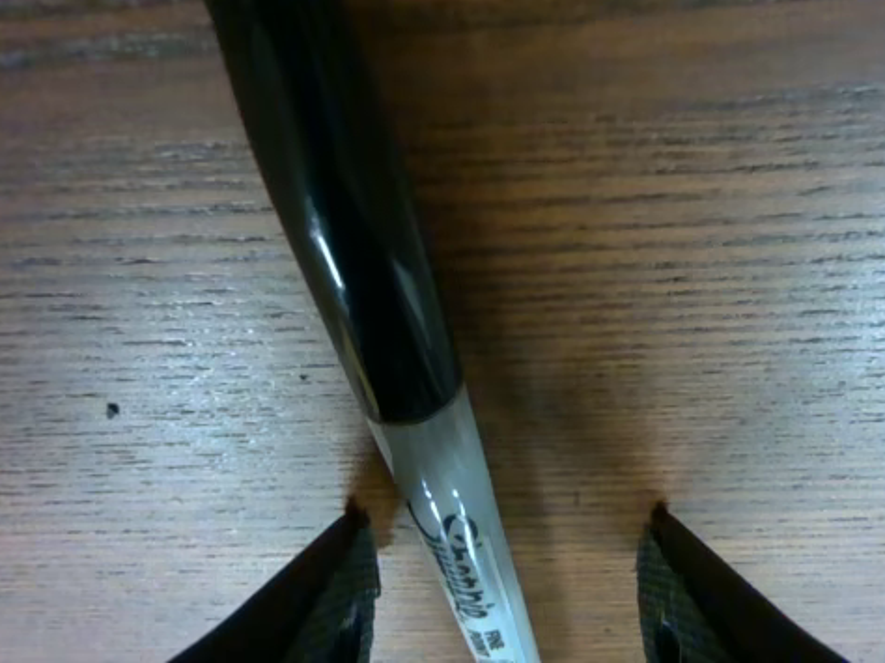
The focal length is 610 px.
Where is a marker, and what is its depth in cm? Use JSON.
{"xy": [355, 271], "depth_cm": 5.9}
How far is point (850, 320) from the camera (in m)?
0.074
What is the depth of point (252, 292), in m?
0.074
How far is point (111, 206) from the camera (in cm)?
6.8
